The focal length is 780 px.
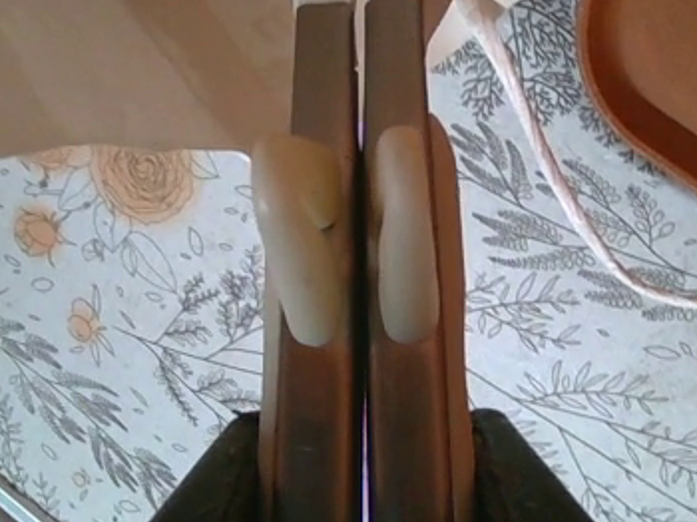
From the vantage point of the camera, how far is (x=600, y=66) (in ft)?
0.616

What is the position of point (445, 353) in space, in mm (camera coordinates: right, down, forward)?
(10, 9, 81)

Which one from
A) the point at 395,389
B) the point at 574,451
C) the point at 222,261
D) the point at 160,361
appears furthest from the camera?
the point at 160,361

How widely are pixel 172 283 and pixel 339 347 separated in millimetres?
195

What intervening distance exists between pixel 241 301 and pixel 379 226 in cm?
18.2

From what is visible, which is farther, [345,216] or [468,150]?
[468,150]

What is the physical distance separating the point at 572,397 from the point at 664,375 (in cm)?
2.6

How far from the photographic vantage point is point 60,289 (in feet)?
0.938

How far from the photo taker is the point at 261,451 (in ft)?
0.273

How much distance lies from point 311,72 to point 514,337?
156mm

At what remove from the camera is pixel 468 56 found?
0.680ft

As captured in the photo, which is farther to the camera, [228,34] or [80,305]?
[80,305]

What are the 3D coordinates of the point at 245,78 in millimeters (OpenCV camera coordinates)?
(-30, -53, 222)

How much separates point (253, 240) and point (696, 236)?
0.130 metres

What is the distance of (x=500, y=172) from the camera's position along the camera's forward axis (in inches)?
8.46

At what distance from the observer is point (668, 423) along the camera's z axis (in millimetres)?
222

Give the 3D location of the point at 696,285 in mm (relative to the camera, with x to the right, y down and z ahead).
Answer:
(92, 6, 207)

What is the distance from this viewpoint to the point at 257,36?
212 mm

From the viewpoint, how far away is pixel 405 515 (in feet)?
0.252

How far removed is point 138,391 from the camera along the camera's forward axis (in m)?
0.288

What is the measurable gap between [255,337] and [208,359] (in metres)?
0.022

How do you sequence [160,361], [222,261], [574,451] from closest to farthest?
1. [574,451]
2. [222,261]
3. [160,361]

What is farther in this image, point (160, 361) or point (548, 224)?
point (160, 361)
